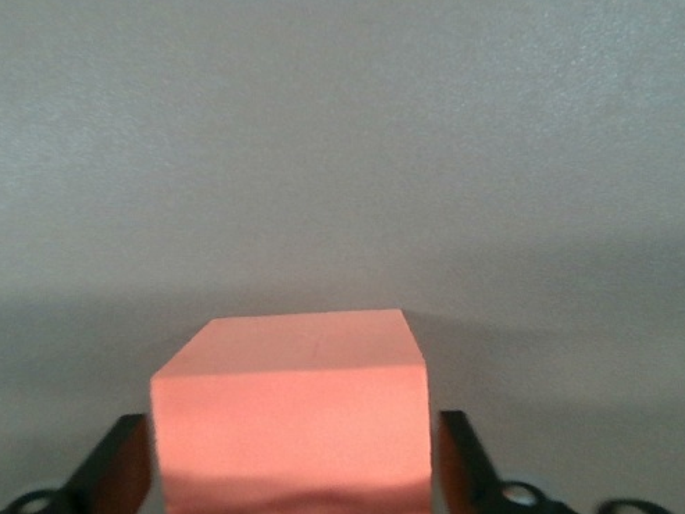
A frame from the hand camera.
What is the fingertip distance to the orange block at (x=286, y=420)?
54 mm
